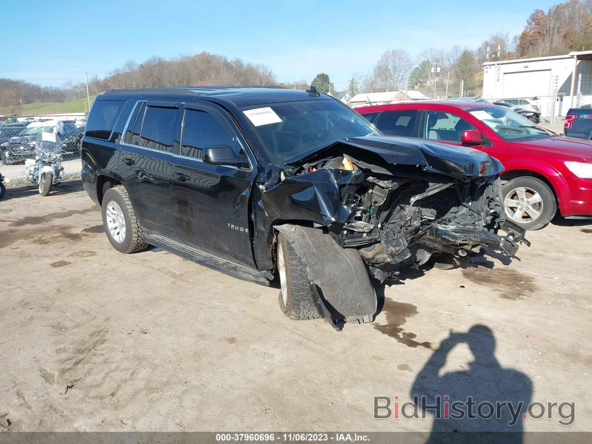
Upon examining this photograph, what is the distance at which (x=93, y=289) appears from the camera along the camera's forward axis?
4941mm

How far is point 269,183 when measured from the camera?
383 cm

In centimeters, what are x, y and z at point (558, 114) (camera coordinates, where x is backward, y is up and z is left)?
(-3825, 889, -2166)

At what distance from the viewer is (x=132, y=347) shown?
374 cm

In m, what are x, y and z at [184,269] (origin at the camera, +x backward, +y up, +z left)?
(-5.47, -0.56, 1.31)

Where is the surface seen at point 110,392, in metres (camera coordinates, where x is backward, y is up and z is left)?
(-3.15, -1.16, 1.26)

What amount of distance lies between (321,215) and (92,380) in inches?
79.3

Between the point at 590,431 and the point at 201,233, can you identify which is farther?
the point at 201,233

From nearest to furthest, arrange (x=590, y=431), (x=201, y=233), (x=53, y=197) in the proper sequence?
(x=590, y=431)
(x=201, y=233)
(x=53, y=197)

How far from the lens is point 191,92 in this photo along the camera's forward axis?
492 cm

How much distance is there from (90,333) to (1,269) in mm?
2491

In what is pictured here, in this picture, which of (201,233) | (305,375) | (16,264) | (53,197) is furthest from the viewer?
(53,197)

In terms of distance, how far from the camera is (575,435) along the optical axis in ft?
8.60

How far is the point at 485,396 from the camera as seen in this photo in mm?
2977

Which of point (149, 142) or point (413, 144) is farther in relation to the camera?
point (149, 142)

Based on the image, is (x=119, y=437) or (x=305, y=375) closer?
(x=119, y=437)

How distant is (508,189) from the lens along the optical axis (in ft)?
21.5

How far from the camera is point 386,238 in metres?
3.59

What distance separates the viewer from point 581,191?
593cm

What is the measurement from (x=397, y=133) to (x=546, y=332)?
4086mm

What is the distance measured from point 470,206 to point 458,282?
1181 millimetres

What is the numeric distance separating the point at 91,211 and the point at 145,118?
434 centimetres

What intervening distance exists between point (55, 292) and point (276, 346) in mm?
2701
